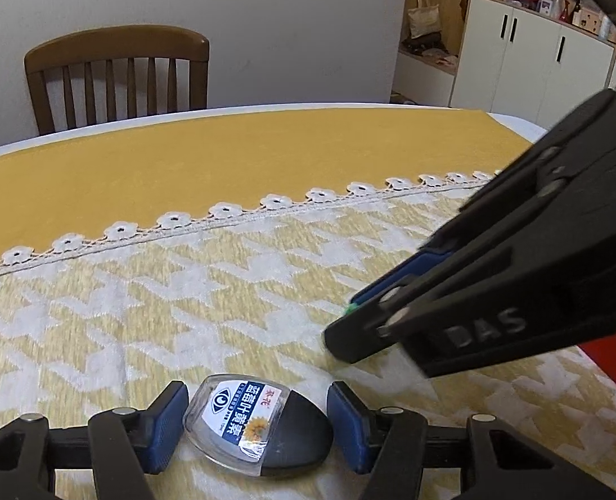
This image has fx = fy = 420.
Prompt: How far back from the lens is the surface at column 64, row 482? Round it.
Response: Approximately 0.12 m

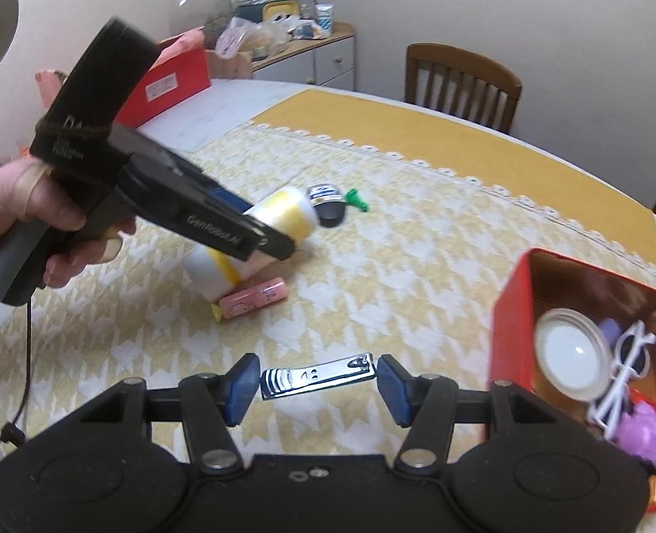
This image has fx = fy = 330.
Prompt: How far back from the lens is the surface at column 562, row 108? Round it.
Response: Approximately 0.85 m

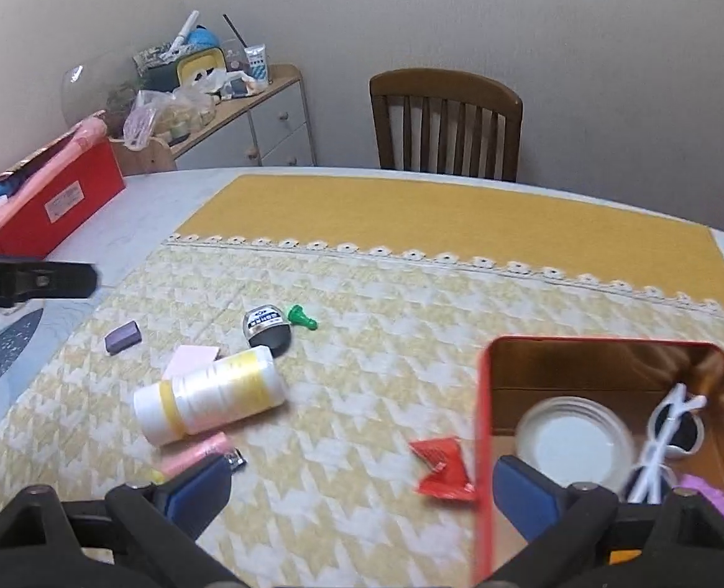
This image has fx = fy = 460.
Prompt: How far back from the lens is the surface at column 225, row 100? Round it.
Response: Approximately 1.06 m

